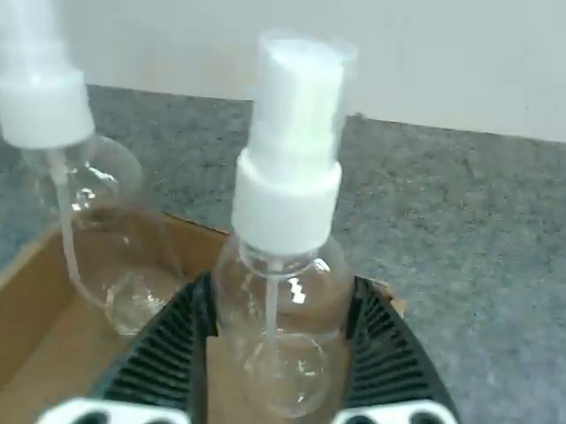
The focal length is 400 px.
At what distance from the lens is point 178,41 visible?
0.271 m

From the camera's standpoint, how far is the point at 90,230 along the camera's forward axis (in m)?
0.134

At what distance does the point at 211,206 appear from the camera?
0.235 meters

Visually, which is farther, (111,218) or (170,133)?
(170,133)

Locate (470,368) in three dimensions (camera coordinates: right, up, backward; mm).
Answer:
(80, -70, -180)

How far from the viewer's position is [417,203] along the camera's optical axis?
0.239 metres

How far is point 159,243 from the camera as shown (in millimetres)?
176

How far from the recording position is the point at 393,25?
241 mm

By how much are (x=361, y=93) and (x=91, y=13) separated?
18.8 centimetres

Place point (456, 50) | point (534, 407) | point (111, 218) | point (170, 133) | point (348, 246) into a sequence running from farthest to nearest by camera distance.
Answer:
point (170, 133)
point (456, 50)
point (348, 246)
point (534, 407)
point (111, 218)

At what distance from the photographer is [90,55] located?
288 millimetres

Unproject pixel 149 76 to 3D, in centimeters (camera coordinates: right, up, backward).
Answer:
(-10.5, 10.0, -29.3)

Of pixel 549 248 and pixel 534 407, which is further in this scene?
pixel 549 248

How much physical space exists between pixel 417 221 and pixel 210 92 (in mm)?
175

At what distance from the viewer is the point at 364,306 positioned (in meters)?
0.110

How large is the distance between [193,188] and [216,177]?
1.6 centimetres

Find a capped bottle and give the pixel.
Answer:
[285, 349]

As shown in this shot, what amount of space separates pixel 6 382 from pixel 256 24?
232mm
